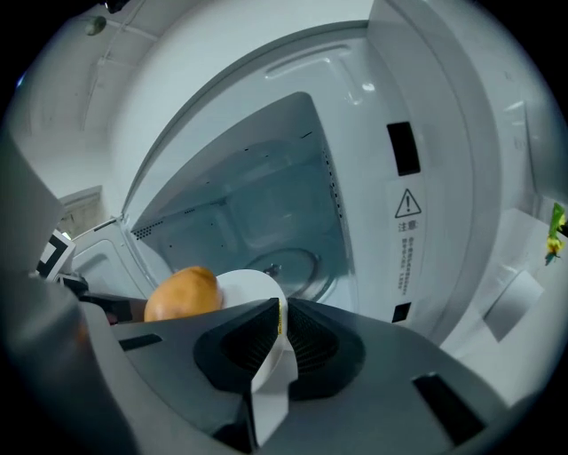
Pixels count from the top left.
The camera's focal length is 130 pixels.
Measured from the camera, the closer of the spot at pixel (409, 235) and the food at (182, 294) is the spot at pixel (409, 235).
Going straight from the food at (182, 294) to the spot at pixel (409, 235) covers 17.7 cm.
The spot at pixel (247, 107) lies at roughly 4.9 cm from the camera.
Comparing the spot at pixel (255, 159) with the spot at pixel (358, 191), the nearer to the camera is the spot at pixel (358, 191).
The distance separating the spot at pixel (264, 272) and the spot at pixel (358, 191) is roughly 24.2 cm.
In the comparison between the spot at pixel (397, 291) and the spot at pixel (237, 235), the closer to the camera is the spot at pixel (397, 291).
